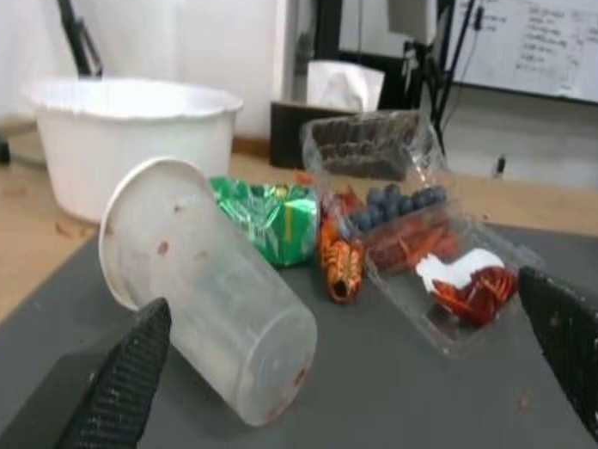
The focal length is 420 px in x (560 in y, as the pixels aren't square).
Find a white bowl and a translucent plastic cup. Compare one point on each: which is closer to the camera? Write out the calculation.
White bowl: at (131, 136), depth ≈ 38.5 cm
Translucent plastic cup: at (204, 291), depth ≈ 22.9 cm
Compare the depths: 22.9 < 38.5
Closer to the camera: translucent plastic cup
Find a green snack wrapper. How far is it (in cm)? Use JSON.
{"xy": [268, 218], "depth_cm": 37.8}
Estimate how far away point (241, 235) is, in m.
0.260
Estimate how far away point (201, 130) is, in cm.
41.9
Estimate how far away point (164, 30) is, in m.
0.725
